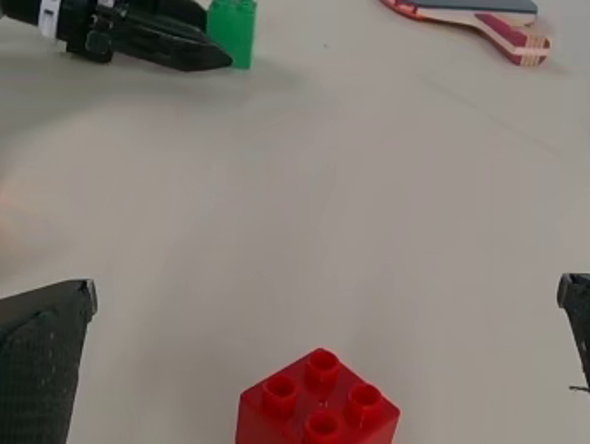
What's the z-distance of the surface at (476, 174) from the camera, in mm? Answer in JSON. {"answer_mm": 388}
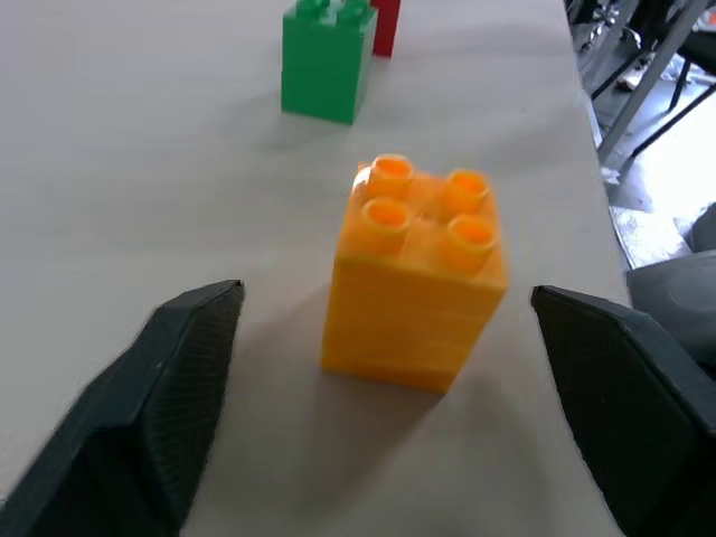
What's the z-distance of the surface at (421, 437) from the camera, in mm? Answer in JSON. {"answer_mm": 95}
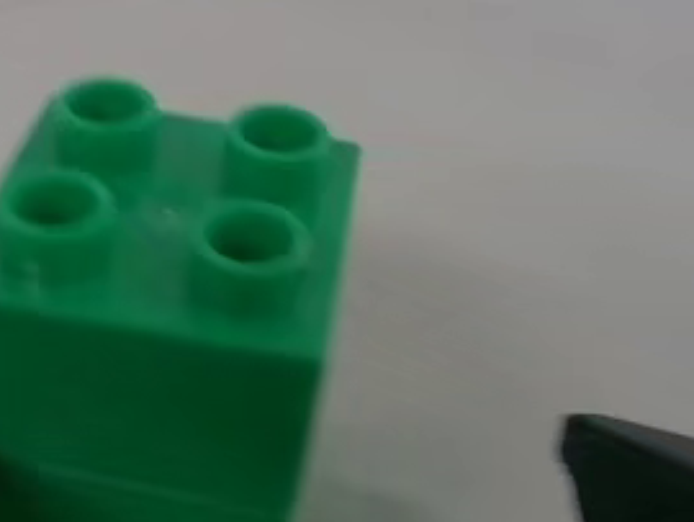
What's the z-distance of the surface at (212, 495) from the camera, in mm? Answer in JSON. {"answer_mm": 89}
